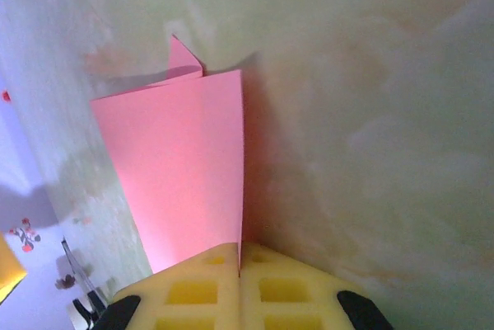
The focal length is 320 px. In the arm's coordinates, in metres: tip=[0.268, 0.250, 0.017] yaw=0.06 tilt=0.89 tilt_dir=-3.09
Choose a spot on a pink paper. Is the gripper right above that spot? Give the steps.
Pink paper: pixel (173, 132)
Where the gripper would land: (252, 249)
Error right in the picture ≈ -0.033 m
Error up in the picture ≈ 0.028 m
Picture right, in the arm's axes = (cos(yaw), sin(yaw)) = (cos(0.06), sin(0.06)) = (0.998, 0.060)
Picture up, in the arm's axes = (-sin(yaw), cos(yaw)) = (-0.060, 0.998)
Move = error right * picture right + error up * picture up = -0.033 * (0.998, 0.060) + 0.028 * (-0.060, 0.998) = (-0.035, 0.026) m
Goal = tip + move = (0.268, 0.250) + (-0.035, 0.026) = (0.233, 0.276) m
Distance to move = sqrt((-0.035)^2 + 0.026^2) = 0.044 m
Lined up (within 0.02 m)? 0.044 >= 0.02, so no
